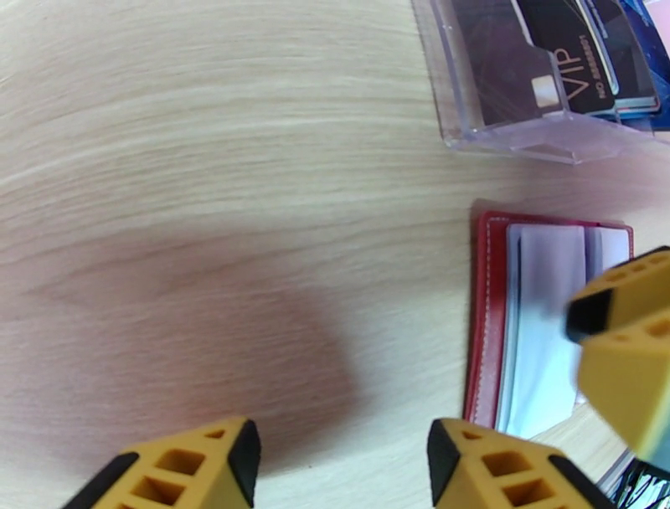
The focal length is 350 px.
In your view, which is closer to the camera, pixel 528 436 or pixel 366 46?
pixel 366 46

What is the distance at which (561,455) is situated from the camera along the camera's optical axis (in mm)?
60

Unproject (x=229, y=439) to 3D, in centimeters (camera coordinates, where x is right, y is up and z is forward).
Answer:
(-2.6, -4.4, 7.5)

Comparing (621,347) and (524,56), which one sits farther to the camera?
(524,56)

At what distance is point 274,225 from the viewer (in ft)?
0.329

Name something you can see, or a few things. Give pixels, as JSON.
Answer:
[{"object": "clear rack", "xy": [503, 143]}]

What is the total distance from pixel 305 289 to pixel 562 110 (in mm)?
103

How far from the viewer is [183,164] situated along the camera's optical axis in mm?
91

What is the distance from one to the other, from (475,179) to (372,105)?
0.048 metres

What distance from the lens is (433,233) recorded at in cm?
11.8

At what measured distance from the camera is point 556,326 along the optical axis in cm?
13.1

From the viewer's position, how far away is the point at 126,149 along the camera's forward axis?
3.34 inches

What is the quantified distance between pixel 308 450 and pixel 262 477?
0.063ft

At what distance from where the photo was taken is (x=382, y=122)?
11.1cm

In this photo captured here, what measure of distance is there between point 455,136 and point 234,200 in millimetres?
83

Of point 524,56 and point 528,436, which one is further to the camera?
point 528,436

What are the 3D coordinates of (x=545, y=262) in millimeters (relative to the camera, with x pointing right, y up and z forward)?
(86, -1, 126)

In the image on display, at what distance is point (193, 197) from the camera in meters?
0.092
